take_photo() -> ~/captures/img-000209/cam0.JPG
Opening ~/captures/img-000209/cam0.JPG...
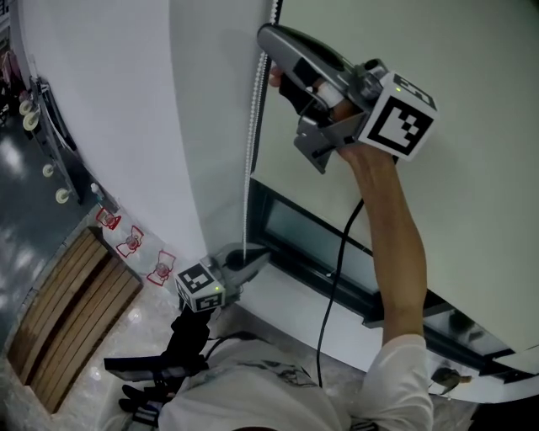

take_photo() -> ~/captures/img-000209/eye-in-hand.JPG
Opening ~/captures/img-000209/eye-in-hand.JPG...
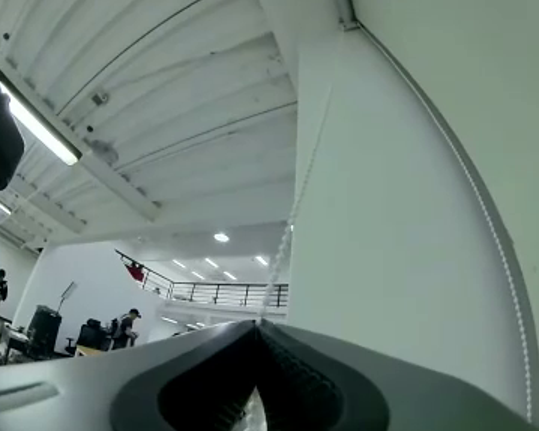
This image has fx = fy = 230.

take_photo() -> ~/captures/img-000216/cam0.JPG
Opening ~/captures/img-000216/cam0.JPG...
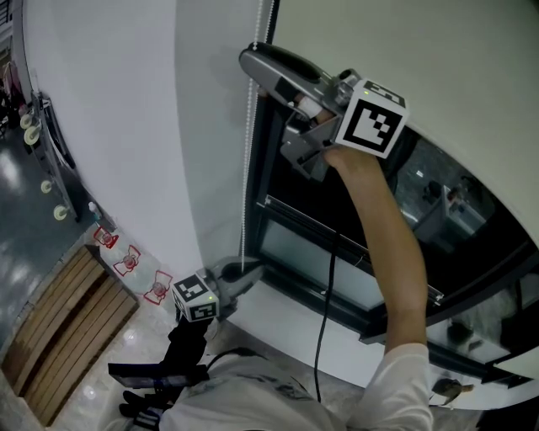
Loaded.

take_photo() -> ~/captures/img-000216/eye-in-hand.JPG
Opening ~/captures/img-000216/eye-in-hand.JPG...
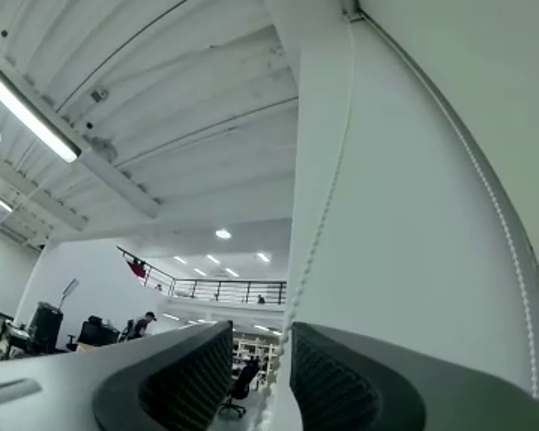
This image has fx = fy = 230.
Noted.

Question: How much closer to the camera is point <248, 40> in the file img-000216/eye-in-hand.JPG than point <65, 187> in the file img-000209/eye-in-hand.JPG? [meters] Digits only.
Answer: 1.25

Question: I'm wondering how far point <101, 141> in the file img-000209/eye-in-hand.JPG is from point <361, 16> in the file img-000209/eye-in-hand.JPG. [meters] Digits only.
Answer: 1.43

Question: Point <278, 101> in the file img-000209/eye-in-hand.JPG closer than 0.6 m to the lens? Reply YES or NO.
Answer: NO

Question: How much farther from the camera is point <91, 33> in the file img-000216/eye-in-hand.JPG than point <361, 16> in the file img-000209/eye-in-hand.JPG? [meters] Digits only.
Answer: 0.34

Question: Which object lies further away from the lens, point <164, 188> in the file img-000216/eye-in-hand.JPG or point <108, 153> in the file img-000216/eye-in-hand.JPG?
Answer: point <164, 188> in the file img-000216/eye-in-hand.JPG

